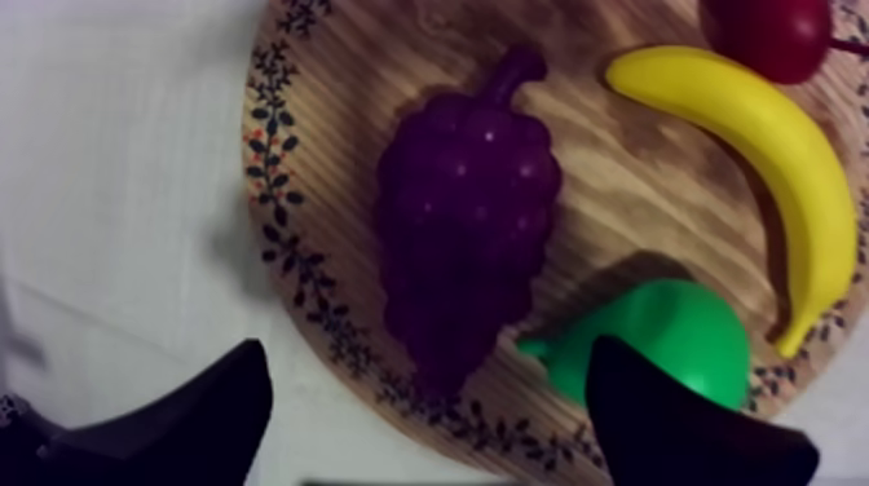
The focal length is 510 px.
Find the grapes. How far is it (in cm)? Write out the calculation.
Pixel: (466, 233)
Opposite edges: (377, 230), (554, 214)
Size in the image = sqrt((554 - 377)**2 + (230 - 214)**2) = 178 px
Actual size ~ 5.9 cm
Distance from the camera = focal length * actual size / size in the image = 510 * 5.9 / 178 = 16.9 cm
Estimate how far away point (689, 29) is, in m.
0.172
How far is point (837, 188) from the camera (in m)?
0.144
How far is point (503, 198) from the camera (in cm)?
15.4
